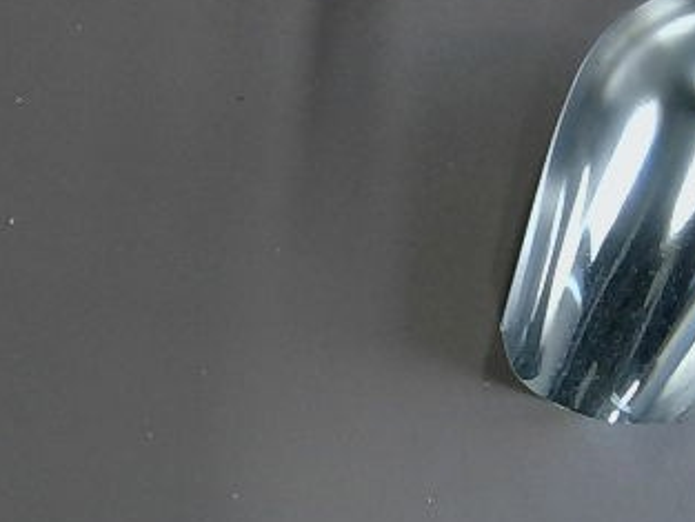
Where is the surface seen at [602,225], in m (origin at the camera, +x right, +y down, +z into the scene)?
(0.082, -0.011, 0.337)

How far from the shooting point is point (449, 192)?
14.27 inches

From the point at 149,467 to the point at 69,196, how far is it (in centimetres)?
9.8

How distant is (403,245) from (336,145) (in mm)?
42

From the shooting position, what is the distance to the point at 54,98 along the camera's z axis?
14.15 inches

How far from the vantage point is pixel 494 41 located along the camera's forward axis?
36.8 cm

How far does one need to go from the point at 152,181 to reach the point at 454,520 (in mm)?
158

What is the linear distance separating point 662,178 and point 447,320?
84 millimetres

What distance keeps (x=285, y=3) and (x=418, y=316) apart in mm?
120

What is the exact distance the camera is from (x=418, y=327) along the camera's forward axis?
0.357 meters

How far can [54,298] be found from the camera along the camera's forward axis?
0.353m

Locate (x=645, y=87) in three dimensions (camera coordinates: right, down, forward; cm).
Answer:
(9.5, -5.5, 33.6)

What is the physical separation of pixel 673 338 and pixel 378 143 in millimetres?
119

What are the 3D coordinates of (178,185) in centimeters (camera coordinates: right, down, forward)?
(-5.9, -2.6, 35.9)

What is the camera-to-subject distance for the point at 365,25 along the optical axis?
36.7 cm

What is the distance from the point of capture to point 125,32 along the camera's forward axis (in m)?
0.363

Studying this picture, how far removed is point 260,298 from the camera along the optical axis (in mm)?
356

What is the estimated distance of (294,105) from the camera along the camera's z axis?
36.3cm
